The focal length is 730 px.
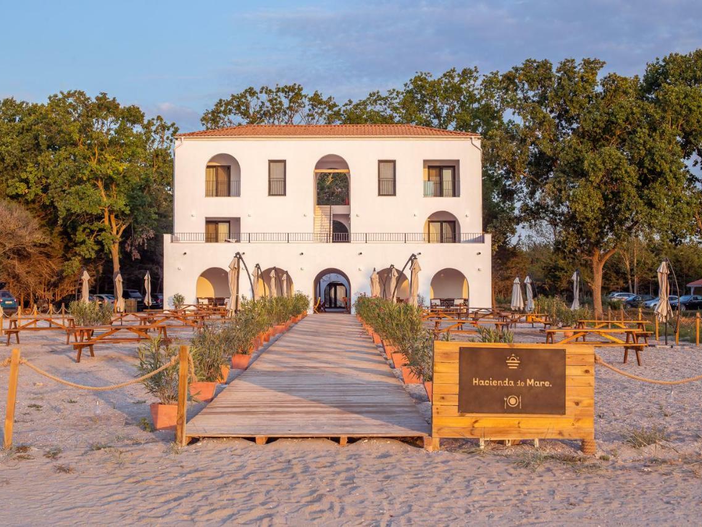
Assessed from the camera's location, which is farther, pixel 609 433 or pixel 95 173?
pixel 95 173

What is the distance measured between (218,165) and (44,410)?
2873cm

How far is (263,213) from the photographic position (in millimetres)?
34734

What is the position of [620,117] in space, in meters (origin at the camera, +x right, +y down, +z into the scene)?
(11.23, -6.11, 30.85)

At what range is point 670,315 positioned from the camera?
23165 millimetres

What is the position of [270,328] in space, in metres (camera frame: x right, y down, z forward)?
(-1.84, 1.49, 16.79)

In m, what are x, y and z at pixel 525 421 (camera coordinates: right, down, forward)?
(1.53, 1.39, 6.50)

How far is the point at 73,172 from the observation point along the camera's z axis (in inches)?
1436

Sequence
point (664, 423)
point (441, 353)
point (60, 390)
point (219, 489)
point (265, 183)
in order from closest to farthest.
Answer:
point (219, 489) → point (441, 353) → point (664, 423) → point (60, 390) → point (265, 183)

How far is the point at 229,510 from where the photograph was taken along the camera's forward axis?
4.92 metres

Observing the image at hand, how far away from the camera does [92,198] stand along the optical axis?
36.0m

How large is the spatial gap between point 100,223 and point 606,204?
2432 centimetres

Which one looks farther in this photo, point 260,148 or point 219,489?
point 260,148

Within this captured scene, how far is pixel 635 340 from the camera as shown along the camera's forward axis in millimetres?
13139

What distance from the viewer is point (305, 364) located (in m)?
11.6

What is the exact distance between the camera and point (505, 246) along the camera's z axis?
138 ft

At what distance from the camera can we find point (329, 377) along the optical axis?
10.1 metres

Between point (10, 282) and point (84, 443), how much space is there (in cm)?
3236

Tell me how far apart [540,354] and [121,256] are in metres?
38.3

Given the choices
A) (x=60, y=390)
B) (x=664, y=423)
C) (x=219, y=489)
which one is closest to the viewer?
(x=219, y=489)

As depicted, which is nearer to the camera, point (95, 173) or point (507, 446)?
point (507, 446)

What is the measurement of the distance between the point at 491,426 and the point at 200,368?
4166mm

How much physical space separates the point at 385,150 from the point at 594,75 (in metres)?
9.81
